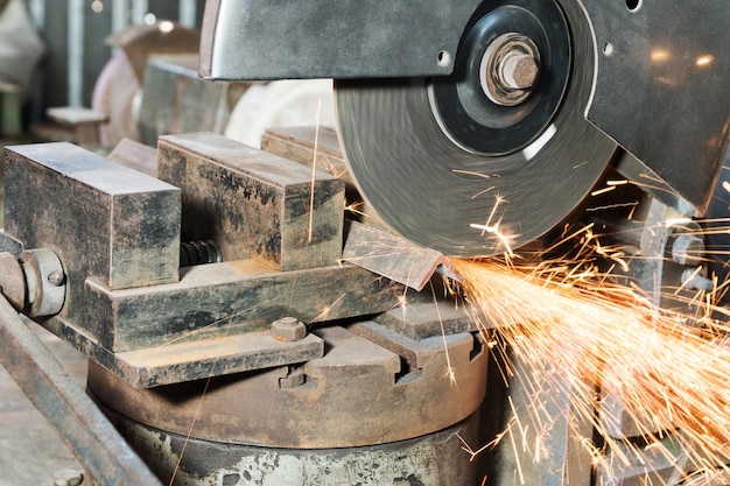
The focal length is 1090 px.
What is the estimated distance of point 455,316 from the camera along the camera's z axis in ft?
7.43

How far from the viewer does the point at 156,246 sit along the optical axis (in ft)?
6.61

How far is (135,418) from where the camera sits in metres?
2.19

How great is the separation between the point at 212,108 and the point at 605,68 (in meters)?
2.74

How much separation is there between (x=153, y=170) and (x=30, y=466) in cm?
89

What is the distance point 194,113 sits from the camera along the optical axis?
4.69 metres

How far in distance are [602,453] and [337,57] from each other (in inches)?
49.3

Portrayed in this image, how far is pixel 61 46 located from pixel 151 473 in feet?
22.6

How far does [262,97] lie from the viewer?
4129 millimetres

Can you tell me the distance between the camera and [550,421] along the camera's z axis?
259 cm

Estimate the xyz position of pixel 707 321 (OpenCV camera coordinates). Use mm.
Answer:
(809, 185, 2580)

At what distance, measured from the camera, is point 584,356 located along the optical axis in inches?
98.3

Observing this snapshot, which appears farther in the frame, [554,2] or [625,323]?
[625,323]

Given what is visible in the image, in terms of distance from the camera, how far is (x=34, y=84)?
26.9 feet

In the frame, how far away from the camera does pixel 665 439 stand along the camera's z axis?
272cm

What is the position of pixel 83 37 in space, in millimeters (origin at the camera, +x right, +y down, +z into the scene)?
(-2062, -1503, 7996)

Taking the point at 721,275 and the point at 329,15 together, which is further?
the point at 721,275

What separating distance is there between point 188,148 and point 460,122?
0.64 meters

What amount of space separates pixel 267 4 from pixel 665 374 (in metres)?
1.30

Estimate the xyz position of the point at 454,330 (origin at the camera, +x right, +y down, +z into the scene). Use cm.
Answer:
(18, 18, 226)

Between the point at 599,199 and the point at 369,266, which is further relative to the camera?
the point at 599,199
